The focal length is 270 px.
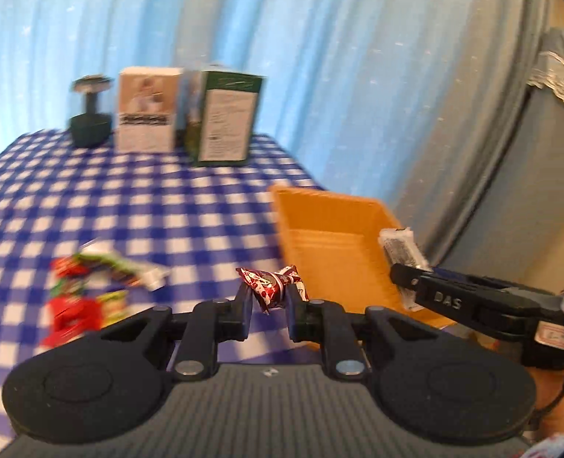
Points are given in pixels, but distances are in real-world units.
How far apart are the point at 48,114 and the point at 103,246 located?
0.83m

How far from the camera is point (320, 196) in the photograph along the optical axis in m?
0.44

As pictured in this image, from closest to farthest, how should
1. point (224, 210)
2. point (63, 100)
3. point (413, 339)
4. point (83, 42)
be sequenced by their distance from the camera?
point (413, 339)
point (224, 210)
point (83, 42)
point (63, 100)

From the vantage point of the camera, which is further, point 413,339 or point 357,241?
point 357,241

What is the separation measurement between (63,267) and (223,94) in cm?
40.1

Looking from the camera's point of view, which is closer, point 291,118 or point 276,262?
point 276,262

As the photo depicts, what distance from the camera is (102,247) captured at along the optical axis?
310 millimetres

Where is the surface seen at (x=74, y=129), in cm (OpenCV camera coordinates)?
(-47.4, -22.7, 46.4)

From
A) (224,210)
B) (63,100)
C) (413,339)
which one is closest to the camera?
(413,339)

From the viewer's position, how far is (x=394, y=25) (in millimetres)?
648

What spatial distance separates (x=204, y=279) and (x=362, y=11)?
34.19 inches

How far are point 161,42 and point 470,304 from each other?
3.154 feet

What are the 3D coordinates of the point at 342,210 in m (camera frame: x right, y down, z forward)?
(0.103, -0.031, 0.458)

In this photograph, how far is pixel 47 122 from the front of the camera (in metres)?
0.68

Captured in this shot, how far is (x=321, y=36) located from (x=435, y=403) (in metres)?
0.94

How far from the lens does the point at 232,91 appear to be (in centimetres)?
46.8

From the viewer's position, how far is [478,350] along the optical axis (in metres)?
0.06

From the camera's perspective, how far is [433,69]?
0.77 m

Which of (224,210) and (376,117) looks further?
(376,117)

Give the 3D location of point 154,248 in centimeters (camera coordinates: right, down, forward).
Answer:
(-17.0, 2.6, 34.1)

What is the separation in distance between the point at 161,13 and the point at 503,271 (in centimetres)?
160.6

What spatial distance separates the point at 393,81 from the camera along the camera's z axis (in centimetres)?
77.3

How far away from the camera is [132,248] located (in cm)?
32.8
